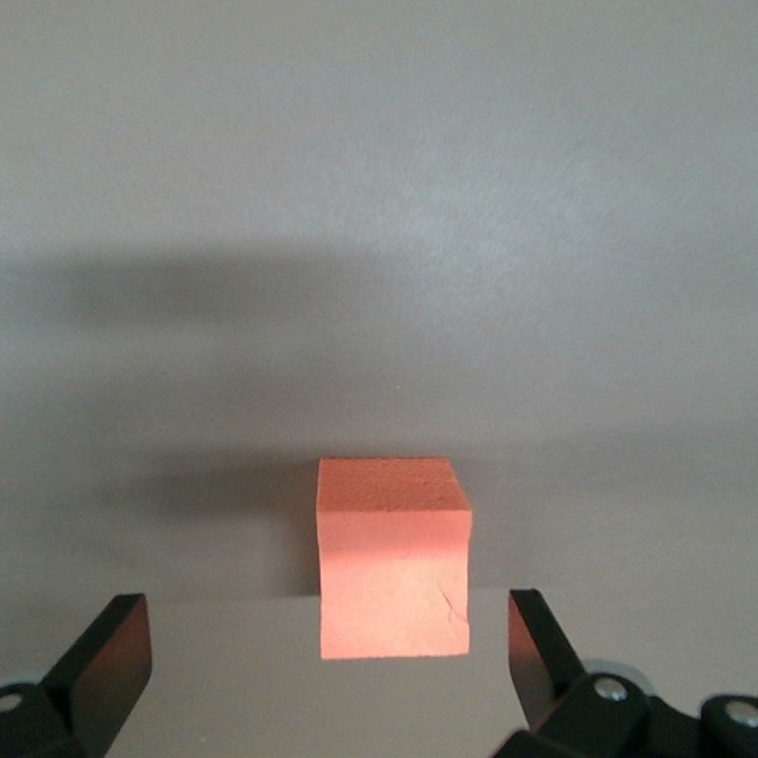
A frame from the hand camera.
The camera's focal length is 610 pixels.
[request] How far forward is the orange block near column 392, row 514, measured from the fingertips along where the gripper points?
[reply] 6.8 centimetres
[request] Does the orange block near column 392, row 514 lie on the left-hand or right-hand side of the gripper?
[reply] Right
